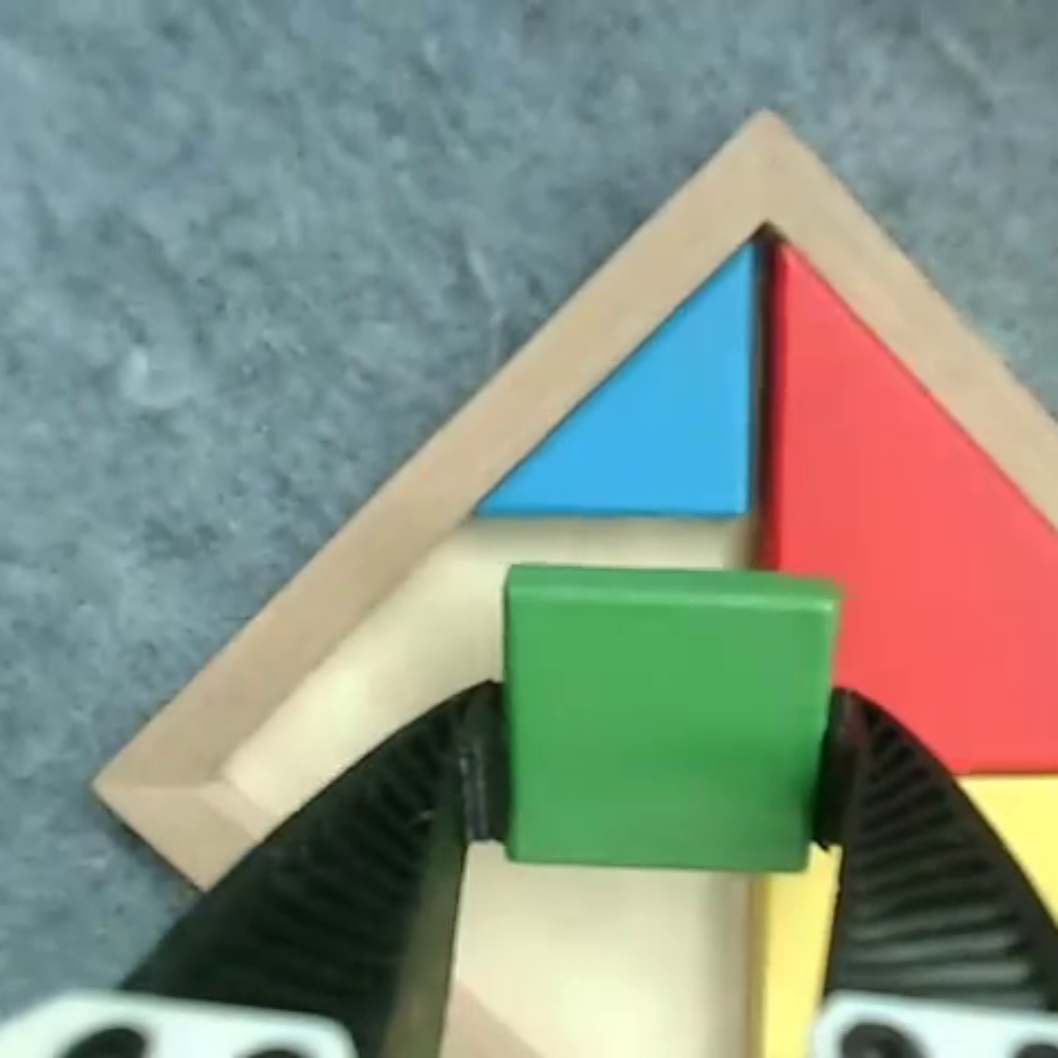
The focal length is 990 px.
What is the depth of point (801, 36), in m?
0.128
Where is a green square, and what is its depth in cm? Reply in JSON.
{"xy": [666, 710], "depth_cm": 10.8}
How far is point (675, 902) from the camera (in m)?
0.139
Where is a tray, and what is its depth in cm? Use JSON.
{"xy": [439, 474], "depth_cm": 12.4}
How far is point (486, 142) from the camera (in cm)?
12.8
